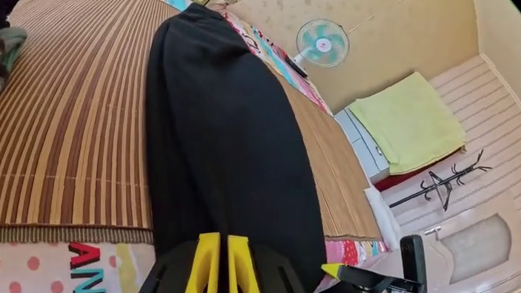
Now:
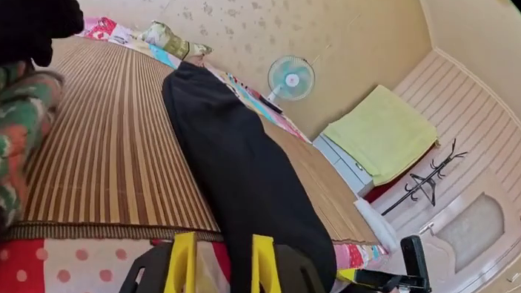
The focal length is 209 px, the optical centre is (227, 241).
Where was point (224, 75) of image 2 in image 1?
[248, 28]
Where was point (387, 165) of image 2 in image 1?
[407, 155]
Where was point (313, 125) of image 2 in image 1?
[338, 97]
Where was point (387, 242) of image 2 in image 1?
[389, 238]
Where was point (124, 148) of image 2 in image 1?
[73, 114]
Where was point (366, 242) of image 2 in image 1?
[367, 237]
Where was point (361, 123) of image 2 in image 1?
[389, 106]
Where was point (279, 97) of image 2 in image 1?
[307, 60]
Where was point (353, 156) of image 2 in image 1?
[375, 138]
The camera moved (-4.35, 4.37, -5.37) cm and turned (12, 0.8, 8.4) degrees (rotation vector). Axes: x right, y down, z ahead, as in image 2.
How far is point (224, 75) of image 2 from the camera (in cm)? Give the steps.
Same point in image 1: (248, 28)
Lens distortion: too large to triangulate
Depth by eye ≈ 116.9 cm
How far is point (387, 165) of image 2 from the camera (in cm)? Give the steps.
Same point in image 1: (407, 155)
Lens distortion: too large to triangulate
Depth by eye ≈ 158.6 cm
